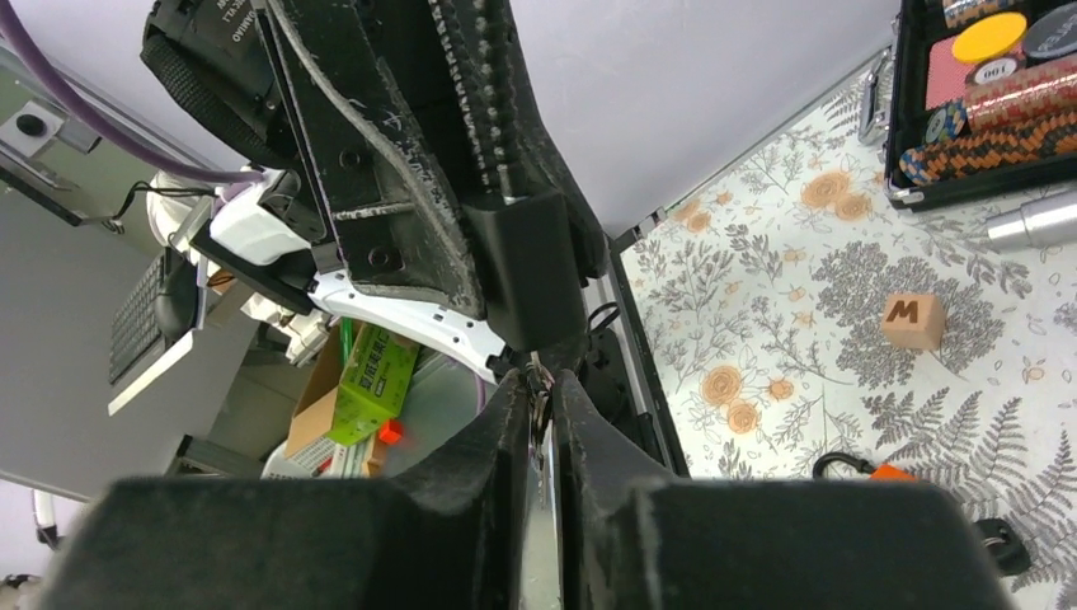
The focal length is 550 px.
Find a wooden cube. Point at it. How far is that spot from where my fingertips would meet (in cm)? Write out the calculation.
Where the fingertips would meet: pixel (540, 379), depth ≈ 14.9 cm
Wooden cube: pixel (913, 314), depth ≈ 38.0 cm
Ahead = object depth − fingertip depth = 38.0 − 14.9 = 23.1 cm
Right of the fingertips ≈ 25.9 cm
Down from the fingertips ≈ -1.6 cm
Straight-line distance = √(ahead² + right² + down²) = √(23.1² + 25.9² + (-1.6)²) = 34.7 cm
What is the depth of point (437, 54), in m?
0.169
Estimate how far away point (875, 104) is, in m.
0.540
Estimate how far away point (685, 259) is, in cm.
61.8
